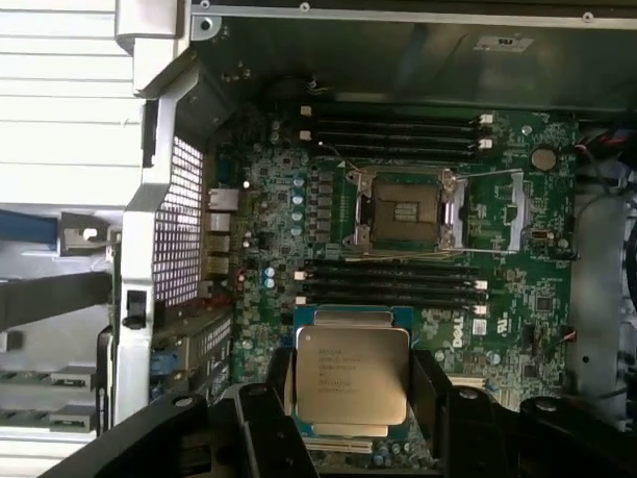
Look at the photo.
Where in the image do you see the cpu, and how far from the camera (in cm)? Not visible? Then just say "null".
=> column 351, row 374, 14cm
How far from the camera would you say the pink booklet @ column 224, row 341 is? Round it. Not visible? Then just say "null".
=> null
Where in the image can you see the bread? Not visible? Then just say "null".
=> null
